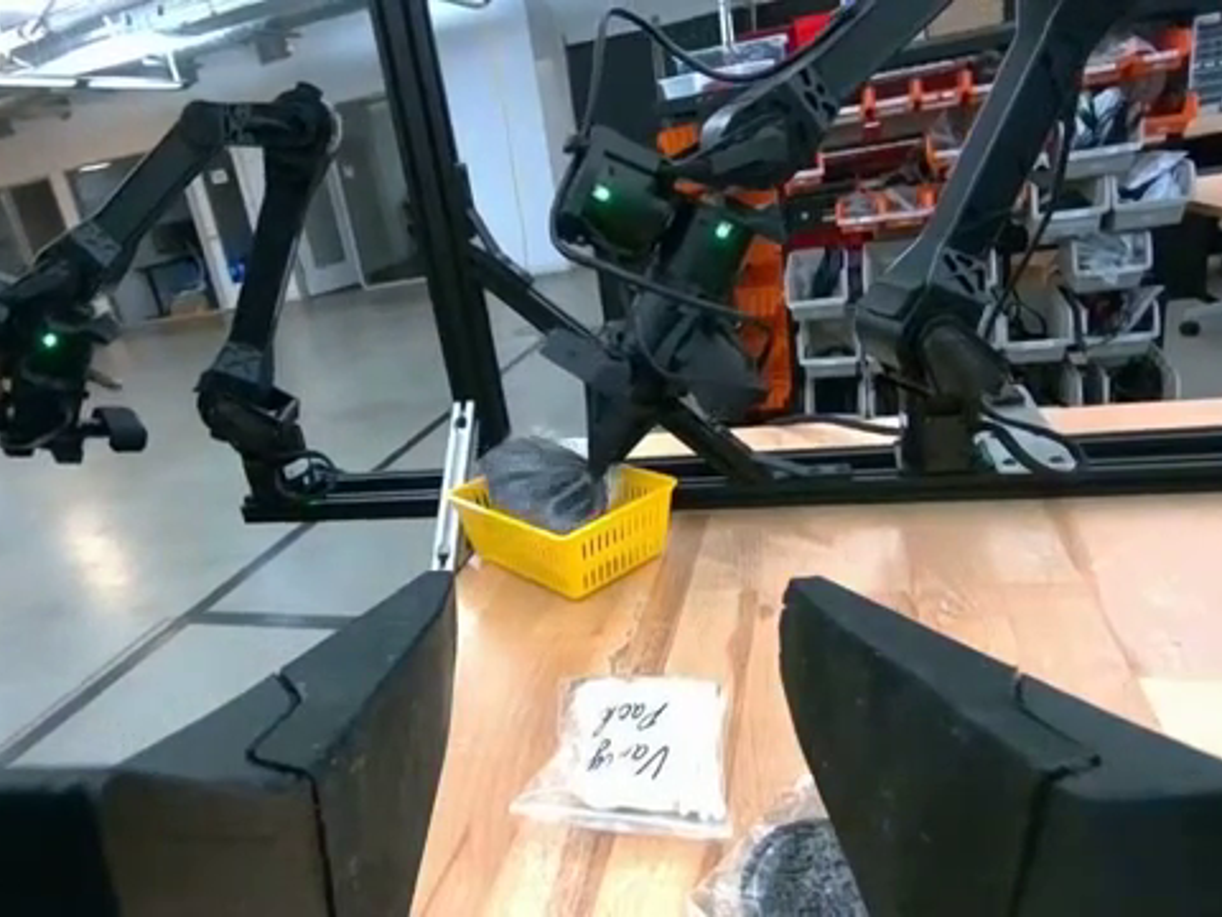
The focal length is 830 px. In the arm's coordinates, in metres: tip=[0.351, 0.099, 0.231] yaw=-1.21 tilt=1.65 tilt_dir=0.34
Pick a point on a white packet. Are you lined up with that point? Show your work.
White packet: at (627, 778)
Spot straight below the gripper: below the picture
Offset right in the picture ≈ -0.002 m
Offset up in the picture ≈ 0.237 m
Picture right, in the arm's axes = (cos(yaw), sin(yaw)) = (cos(-1.21), sin(-1.21)) = (0.353, -0.936)
Picture up, in the arm's axes = (-sin(yaw), cos(yaw)) = (0.936, 0.353)
Move = offset right * picture right + offset up * picture up = -0.002 * (0.353, -0.936) + 0.237 * (0.936, 0.353) = (0.221, 0.086) m
Target = tip + move = (0.351, 0.099) + (0.221, 0.086) = (0.572, 0.185) m
Length of the move = sqrt(0.221^2 + 0.086^2) = 0.237 m
Lined up (within 0.02 m)? 0.237 >= 0.02, so no
